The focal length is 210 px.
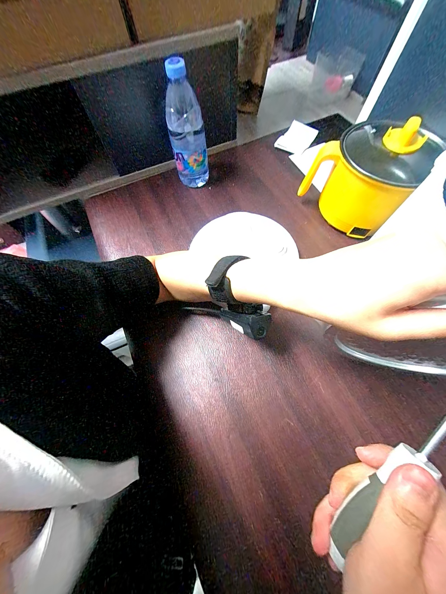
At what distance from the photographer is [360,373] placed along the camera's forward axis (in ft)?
1.017

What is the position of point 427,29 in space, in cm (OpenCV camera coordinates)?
(32.7, -42.7, 33.1)

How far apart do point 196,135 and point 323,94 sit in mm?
535

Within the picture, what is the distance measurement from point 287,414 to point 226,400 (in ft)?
0.290

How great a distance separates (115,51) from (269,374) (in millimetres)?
577

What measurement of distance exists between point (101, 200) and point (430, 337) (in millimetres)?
609

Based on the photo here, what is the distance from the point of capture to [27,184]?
454mm

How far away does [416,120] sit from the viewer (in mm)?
304

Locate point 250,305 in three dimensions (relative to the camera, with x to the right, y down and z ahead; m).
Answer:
(0.032, 0.010, 0.241)

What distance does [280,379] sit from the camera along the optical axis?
31.7cm

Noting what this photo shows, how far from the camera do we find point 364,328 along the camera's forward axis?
144 mm

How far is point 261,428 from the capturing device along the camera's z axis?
29.1 cm

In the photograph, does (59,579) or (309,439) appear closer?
(59,579)

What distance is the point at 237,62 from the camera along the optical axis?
446mm

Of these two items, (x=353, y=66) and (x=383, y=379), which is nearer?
(x=383, y=379)

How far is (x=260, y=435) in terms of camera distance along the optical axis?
11.30 inches

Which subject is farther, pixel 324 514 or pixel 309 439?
pixel 309 439

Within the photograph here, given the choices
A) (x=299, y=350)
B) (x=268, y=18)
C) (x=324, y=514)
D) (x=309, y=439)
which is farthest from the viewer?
(x=268, y=18)

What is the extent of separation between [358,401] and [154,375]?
0.303 m

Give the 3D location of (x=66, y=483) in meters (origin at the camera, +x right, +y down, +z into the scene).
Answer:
(-0.102, 0.122, 0.135)

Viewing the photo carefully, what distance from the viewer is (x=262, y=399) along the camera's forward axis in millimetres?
306

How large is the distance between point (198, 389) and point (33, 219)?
560 mm

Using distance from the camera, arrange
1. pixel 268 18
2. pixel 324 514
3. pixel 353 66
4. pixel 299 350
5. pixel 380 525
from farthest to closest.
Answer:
pixel 353 66
pixel 268 18
pixel 299 350
pixel 324 514
pixel 380 525
